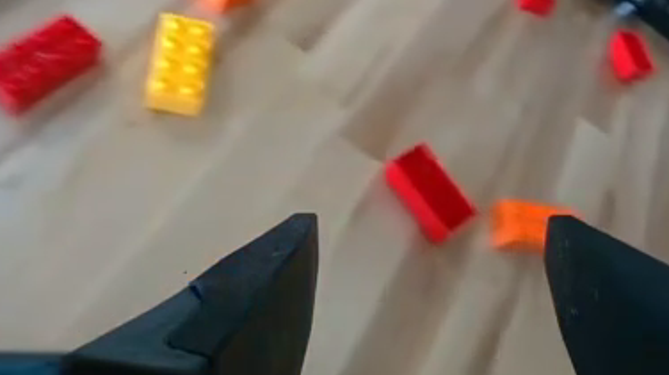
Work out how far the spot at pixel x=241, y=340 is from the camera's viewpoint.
about 2.7 inches

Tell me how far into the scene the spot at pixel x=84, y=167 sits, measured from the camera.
about 13.5 inches

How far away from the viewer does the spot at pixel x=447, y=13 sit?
about 19.8 inches

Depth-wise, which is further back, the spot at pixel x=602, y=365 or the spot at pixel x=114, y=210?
the spot at pixel x=114, y=210

